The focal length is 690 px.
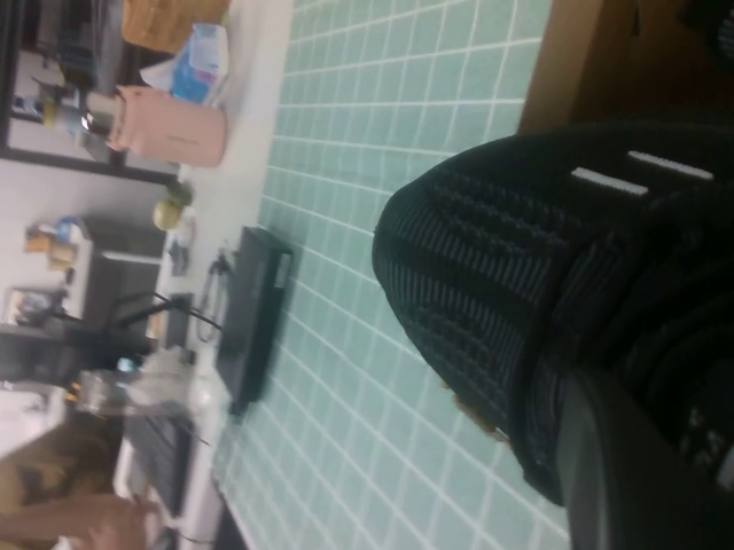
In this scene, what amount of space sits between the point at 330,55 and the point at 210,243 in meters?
0.56

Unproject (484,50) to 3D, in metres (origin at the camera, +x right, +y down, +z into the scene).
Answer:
(0.095, -0.189, 0.553)

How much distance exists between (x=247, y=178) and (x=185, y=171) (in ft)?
1.79

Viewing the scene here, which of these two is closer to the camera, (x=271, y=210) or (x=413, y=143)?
(x=413, y=143)

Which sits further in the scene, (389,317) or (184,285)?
(184,285)

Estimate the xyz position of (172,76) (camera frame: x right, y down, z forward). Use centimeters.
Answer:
(-39.3, -43.8, 143.4)

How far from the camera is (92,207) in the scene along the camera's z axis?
4417mm

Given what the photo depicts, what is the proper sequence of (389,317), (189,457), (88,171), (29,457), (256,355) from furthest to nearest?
(29,457) > (88,171) > (189,457) > (256,355) > (389,317)

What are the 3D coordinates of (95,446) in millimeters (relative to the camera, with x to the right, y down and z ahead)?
(-1186, 692, 3096)

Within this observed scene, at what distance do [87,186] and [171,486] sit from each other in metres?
3.58

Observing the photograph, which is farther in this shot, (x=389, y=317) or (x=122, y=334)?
(x=122, y=334)

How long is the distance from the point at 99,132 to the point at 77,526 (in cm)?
82.7

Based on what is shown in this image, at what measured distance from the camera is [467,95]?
22.38 inches

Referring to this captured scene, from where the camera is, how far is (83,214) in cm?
441.2

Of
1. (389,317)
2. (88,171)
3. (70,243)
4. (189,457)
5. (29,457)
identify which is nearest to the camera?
(389,317)

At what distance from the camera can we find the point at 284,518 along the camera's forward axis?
0.80m

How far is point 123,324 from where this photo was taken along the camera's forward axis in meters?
1.35

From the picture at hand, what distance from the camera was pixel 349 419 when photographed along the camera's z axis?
0.69m

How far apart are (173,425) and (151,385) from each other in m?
0.08

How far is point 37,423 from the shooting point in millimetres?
4755

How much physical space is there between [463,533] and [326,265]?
0.37m

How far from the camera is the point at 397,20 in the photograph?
70.0 cm

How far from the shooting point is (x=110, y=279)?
440.4cm
